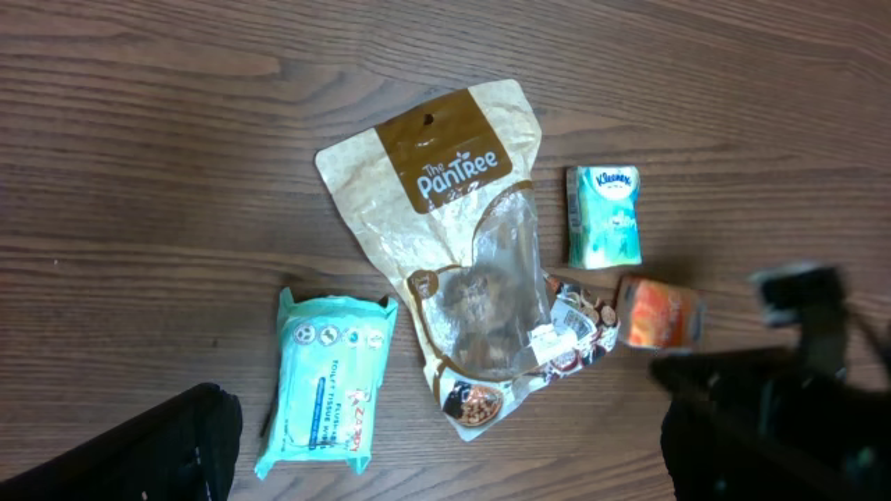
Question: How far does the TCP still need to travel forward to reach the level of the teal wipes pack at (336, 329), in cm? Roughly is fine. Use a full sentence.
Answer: Along the gripper's pointing direction, the teal wipes pack at (336, 329) lies ahead of the fingertips by 17 cm.

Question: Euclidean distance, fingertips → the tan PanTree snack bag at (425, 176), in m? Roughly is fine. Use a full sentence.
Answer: Measured at the fingertips, my distance to the tan PanTree snack bag at (425, 176) is 0.21 m.

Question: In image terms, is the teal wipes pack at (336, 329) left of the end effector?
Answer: yes

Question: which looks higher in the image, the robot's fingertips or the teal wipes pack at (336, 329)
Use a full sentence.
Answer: In the image, the teal wipes pack at (336, 329) appears higher than the robot's fingertips.

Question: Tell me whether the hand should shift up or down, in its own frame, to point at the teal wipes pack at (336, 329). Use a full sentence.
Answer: In the gripper's frame, the vertical direction toward the teal wipes pack at (336, 329) is down.

